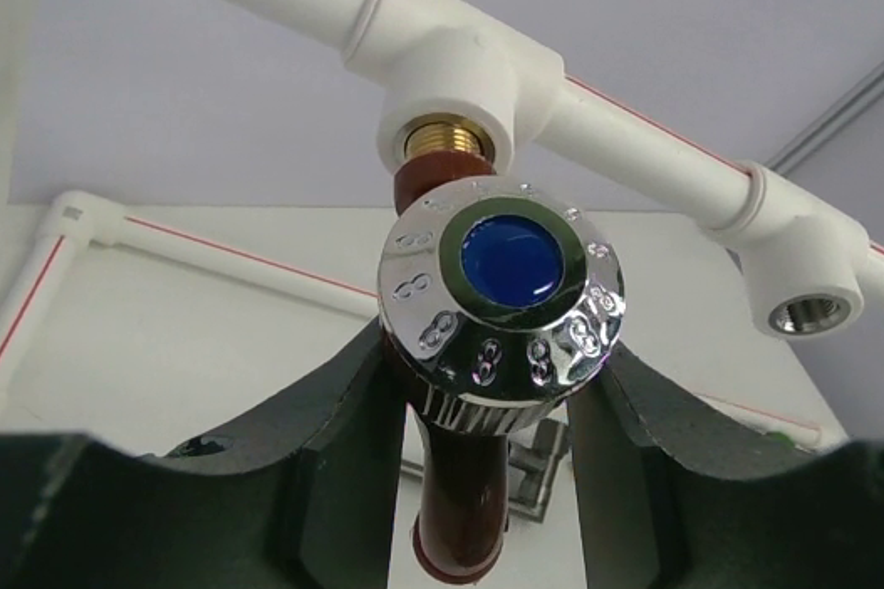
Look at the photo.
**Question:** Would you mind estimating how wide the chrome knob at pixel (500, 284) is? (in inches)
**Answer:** Roughly 1.6in.

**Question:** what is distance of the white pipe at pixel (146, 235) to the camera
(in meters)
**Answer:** Roughly 0.528m.

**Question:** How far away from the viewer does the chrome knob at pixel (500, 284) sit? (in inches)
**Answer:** Roughly 4.1in.

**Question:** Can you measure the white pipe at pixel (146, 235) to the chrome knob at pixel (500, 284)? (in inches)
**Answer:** Roughly 20.1in.

